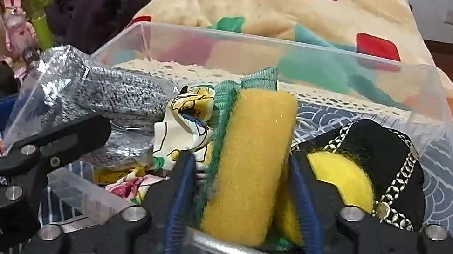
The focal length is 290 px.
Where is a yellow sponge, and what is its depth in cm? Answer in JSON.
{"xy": [249, 163], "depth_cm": 10.6}
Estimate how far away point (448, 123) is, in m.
0.131
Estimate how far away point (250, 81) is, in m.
0.168
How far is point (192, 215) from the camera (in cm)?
10.6
